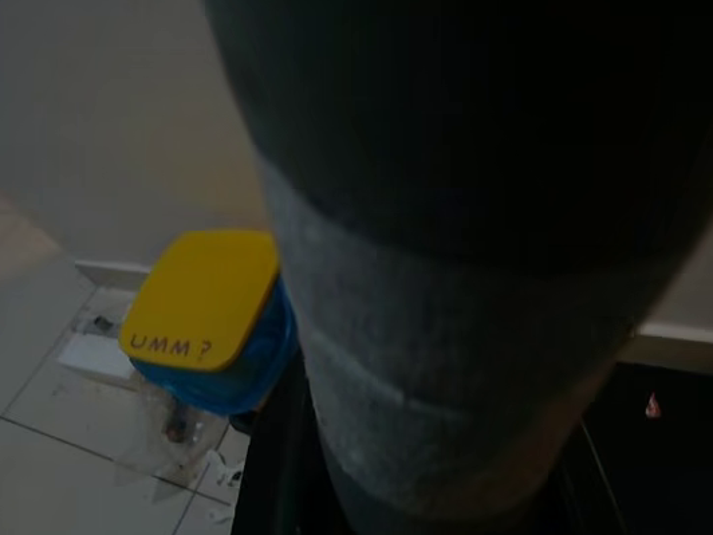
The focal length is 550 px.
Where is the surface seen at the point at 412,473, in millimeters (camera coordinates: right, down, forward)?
(6, 23, 61)

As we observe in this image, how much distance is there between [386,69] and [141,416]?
3.572 ft

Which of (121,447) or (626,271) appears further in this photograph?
(121,447)

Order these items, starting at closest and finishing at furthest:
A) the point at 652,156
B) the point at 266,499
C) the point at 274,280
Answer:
1. the point at 652,156
2. the point at 266,499
3. the point at 274,280

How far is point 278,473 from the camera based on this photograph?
0.066 meters

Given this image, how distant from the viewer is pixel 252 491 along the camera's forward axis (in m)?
0.066

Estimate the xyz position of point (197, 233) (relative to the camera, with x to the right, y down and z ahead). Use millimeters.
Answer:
(-247, -53, 858)

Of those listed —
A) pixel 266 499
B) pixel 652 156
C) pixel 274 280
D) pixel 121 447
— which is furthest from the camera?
pixel 121 447

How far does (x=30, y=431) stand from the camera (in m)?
1.079

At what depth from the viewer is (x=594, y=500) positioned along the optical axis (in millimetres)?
65

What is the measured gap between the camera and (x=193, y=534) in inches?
33.46

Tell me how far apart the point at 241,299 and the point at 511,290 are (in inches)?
28.45

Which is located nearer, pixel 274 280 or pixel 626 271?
pixel 626 271

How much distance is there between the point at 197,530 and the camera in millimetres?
852

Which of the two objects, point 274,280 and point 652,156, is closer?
point 652,156

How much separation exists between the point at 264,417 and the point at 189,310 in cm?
72.8

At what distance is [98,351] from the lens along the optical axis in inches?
40.80

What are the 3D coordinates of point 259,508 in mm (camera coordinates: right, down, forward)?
(-11, 28, 64)

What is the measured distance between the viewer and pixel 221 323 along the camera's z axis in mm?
731

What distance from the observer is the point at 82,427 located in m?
1.042

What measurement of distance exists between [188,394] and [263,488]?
75.6 centimetres

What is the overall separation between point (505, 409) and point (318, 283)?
0.022 meters
